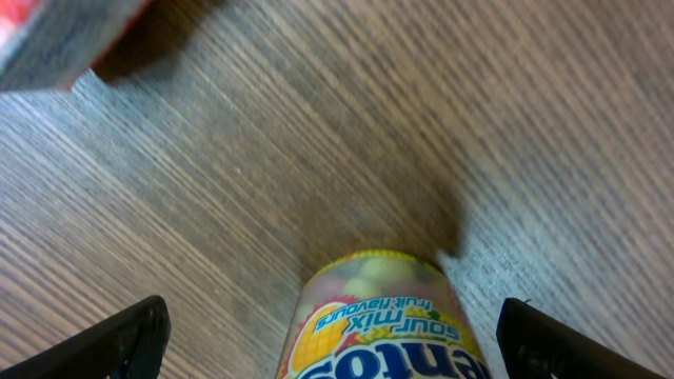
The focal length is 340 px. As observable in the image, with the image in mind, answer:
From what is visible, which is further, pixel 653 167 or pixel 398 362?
pixel 653 167

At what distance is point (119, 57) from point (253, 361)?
0.119 metres

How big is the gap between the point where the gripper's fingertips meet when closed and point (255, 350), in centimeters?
5.8

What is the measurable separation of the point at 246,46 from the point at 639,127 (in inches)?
4.44

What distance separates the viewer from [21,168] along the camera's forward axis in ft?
0.378

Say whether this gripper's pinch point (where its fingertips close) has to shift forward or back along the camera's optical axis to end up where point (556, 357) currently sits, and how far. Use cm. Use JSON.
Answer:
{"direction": "back", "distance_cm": 2.4}

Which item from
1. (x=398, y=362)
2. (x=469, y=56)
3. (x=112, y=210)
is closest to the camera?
(x=398, y=362)

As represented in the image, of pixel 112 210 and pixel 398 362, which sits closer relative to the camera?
pixel 398 362

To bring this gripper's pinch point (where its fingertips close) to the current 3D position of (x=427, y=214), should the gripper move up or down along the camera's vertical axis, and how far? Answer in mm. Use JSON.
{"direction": "up", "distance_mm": 27}

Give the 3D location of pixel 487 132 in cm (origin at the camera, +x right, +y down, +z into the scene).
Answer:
(4.4, -1.6, 9.9)

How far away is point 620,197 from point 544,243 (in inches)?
0.99

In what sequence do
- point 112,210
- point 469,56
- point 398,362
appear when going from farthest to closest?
1. point 112,210
2. point 469,56
3. point 398,362

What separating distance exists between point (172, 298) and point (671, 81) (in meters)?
0.172

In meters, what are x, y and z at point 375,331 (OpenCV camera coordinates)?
(0.010, 0.033, 0.080)

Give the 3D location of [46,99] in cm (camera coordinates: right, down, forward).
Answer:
(-9.0, -2.8, 10.6)

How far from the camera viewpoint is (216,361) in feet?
0.456

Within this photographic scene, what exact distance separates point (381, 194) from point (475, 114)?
0.118 feet

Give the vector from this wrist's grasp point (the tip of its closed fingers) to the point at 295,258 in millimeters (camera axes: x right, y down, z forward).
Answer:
(-13, -11, 24)

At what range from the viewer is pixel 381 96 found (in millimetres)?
98

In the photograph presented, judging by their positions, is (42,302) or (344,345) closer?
(344,345)

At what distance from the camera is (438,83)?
9.5 cm

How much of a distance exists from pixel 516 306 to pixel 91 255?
0.466 feet

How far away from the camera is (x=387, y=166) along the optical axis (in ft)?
0.343

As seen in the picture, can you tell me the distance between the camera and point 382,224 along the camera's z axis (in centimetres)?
11.1

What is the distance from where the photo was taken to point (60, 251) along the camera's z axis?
0.126 meters

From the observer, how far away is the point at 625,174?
0.100m

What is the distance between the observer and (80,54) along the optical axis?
0.084 m
